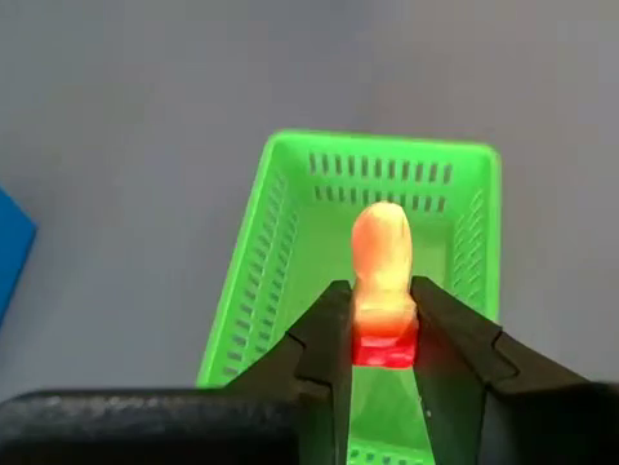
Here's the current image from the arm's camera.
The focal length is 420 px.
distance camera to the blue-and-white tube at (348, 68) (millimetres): No blue-and-white tube in this image
green basket pixel: (303, 206)
